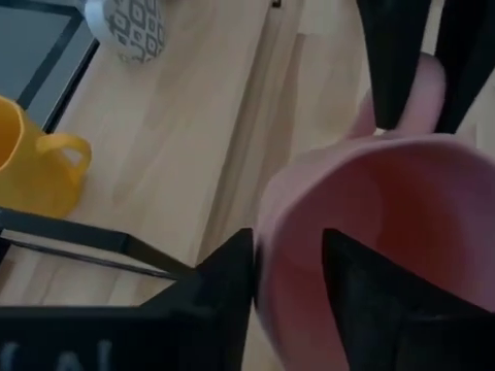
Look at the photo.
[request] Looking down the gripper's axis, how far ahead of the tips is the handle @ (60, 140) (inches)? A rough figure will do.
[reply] Around 6 inches forward.
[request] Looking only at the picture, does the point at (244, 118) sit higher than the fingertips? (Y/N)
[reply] Y.
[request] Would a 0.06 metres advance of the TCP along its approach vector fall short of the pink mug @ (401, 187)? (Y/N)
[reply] N
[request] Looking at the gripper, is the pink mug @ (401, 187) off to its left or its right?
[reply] I'd say right.
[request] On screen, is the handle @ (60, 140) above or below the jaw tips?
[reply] The handle @ (60, 140) appears above the jaw tips in the picture.
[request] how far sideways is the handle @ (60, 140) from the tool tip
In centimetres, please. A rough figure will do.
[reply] Close to 17 centimetres to the left.
